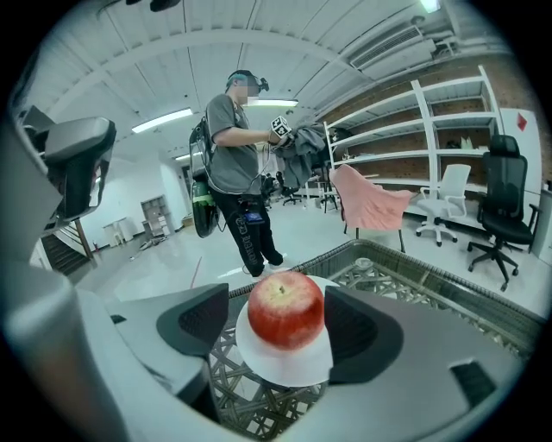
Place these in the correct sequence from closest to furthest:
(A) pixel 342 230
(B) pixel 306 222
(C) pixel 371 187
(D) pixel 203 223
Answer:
(D) pixel 203 223 → (C) pixel 371 187 → (A) pixel 342 230 → (B) pixel 306 222

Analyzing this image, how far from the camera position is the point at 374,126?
1.891 m

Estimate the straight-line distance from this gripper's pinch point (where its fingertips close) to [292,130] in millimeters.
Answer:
708

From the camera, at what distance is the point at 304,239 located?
1699 millimetres

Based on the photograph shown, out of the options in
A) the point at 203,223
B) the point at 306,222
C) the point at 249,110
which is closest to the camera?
the point at 203,223

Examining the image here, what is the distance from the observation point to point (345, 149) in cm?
263.5

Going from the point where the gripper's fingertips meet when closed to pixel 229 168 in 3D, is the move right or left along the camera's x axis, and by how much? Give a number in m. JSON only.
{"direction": "left", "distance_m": 0.239}

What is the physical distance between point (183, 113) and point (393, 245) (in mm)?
3597

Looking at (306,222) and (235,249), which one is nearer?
(235,249)

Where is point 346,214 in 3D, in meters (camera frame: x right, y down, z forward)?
(0.683, -0.060, 1.183)

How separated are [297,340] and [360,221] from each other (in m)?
1.219

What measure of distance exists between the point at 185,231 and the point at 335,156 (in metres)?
4.692

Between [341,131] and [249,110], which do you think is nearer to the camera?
[341,131]

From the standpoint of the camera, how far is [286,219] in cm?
265.4

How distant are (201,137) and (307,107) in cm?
391.7

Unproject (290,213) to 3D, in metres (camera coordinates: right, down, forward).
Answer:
(0.323, -0.163, 3.027)

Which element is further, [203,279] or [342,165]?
[203,279]

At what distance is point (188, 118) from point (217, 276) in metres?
3.502

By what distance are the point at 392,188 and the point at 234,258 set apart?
9.350 feet

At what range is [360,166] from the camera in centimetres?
238.6

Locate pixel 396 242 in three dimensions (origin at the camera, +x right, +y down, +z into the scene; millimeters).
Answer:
(1292, 232, 1103)

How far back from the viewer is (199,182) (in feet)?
2.278

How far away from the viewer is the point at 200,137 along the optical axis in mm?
592

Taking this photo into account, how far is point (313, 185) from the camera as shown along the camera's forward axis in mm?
3882

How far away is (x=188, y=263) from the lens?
169.6 centimetres

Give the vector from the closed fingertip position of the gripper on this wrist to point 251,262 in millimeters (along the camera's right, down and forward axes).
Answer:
(-173, 244, 796)

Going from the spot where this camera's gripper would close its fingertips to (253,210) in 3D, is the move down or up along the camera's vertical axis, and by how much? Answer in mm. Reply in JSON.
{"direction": "up", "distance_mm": 113}
